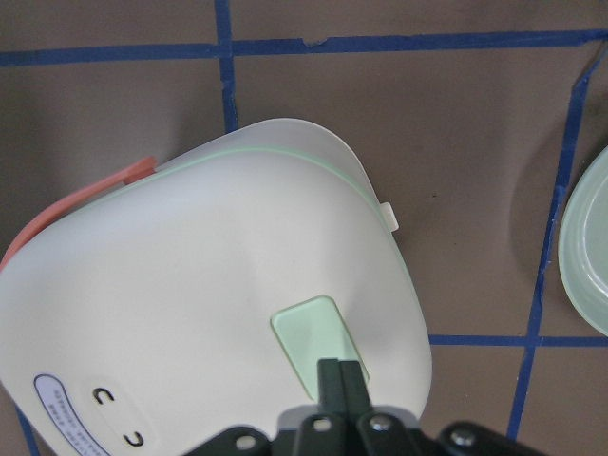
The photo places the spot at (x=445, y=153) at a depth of 31.8 cm.
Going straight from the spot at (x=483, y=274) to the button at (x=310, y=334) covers 23.1 cm.
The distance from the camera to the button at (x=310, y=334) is 16.6 cm.
